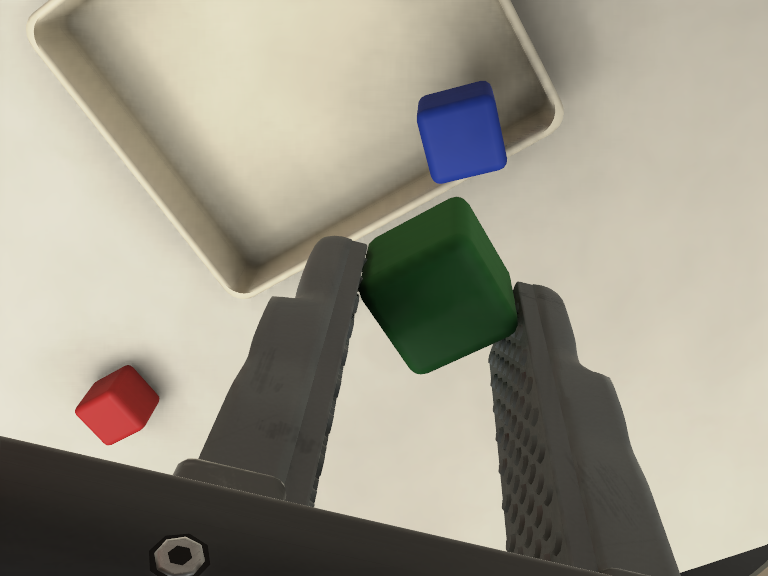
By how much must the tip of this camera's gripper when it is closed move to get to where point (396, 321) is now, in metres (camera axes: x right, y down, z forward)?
(-0.008, 0.003, -0.017)

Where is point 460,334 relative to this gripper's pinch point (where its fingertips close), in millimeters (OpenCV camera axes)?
(5, 6, -17)

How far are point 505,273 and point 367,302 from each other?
3.1cm

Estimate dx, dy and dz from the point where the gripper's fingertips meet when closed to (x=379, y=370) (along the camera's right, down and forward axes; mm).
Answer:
(-12, 34, 169)

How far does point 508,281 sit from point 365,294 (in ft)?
0.104

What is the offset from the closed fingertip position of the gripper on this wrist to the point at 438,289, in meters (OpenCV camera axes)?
(0.000, -0.003, -0.021)

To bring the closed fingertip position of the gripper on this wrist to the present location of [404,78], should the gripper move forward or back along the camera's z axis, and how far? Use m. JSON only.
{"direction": "forward", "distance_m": 0.105}

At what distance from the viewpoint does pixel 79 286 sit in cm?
31.2

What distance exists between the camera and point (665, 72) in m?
0.253

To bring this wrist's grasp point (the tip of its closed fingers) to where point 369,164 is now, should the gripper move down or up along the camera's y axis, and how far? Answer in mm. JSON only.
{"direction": "up", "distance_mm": 50}

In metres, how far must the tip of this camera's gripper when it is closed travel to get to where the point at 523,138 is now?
0.108

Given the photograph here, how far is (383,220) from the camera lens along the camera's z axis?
255 millimetres

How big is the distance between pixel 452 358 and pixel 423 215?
30mm

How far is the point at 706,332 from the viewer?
300 mm

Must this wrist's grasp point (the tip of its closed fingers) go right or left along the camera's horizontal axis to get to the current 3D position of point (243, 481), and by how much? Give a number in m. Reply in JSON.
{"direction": "left", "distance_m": 0.025}

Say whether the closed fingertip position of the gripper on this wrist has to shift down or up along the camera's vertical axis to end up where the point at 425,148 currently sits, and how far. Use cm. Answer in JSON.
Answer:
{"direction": "up", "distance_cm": 4.5}

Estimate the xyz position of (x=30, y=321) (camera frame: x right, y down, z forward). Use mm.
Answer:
(-160, 15, 323)

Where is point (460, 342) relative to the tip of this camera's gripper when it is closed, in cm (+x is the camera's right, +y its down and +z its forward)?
(0.5, 0.8, -1.6)

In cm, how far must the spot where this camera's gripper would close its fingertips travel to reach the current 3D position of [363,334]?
16.3

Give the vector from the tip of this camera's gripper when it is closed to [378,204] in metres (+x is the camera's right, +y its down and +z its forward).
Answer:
(-0.012, -0.034, 0.118)
